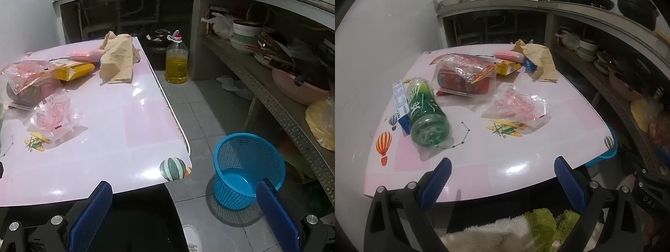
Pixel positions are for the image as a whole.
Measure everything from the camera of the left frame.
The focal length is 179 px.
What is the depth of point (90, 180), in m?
0.183
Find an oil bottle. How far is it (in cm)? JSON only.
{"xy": [176, 63], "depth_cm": 115.9}
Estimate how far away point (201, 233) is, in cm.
56.5
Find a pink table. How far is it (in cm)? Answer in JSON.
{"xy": [115, 121], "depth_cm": 25.3}
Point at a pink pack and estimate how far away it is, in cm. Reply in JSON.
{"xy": [85, 55], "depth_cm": 32.8}
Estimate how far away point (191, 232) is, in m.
0.551
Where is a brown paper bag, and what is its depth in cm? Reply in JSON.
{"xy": [118, 59], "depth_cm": 33.1}
